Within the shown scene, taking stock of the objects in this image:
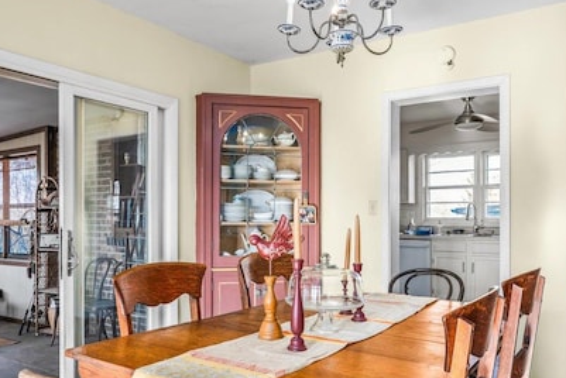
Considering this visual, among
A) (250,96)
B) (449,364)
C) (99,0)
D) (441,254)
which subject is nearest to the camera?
(449,364)

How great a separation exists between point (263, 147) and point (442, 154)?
3.21 meters

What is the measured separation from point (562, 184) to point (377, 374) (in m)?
2.52

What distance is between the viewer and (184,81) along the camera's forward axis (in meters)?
3.90

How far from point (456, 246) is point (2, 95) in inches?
193

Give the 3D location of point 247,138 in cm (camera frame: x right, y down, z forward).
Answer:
(-28, -40, 401)

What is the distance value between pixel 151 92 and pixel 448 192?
13.7 feet

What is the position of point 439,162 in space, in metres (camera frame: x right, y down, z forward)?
(2.06, -0.34, 6.39)

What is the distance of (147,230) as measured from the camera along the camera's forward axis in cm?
364

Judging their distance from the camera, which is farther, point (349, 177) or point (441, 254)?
point (441, 254)

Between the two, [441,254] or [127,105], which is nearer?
[127,105]

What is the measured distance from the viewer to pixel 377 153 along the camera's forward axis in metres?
3.86

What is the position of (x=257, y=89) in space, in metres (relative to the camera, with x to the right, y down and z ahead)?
(-0.23, -0.90, 4.54)

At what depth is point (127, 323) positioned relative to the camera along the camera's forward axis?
70.5 inches

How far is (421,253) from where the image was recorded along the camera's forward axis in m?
5.44

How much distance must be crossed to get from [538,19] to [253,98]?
2067mm

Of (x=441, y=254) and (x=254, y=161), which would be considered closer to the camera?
(x=254, y=161)

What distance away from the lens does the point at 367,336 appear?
1.65 m

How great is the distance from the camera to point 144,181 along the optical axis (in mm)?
3663

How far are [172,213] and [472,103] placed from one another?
3681 mm

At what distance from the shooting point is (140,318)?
12.0ft

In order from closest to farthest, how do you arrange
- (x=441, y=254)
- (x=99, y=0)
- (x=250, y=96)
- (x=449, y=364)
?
(x=449, y=364) → (x=99, y=0) → (x=250, y=96) → (x=441, y=254)

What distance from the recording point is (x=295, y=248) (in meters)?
1.46
